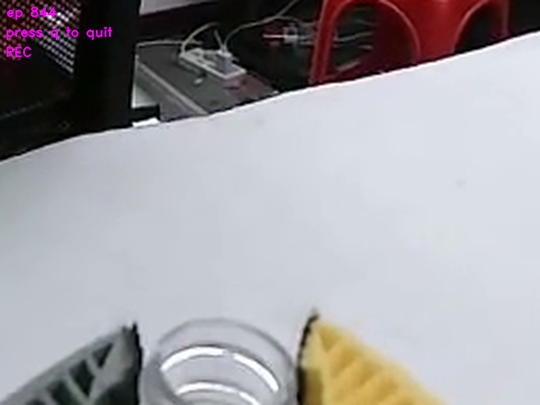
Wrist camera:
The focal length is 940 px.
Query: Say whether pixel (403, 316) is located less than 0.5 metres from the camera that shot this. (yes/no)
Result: yes
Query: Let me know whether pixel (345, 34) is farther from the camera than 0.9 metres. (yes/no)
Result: yes
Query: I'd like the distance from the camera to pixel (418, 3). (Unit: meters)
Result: It's 1.595 metres away.
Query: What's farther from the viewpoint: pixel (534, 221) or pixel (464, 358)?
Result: My answer is pixel (534, 221).
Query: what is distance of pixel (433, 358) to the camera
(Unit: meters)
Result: Estimated at 0.291 metres.
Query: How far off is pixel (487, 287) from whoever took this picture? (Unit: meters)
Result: Estimated at 0.322 metres.
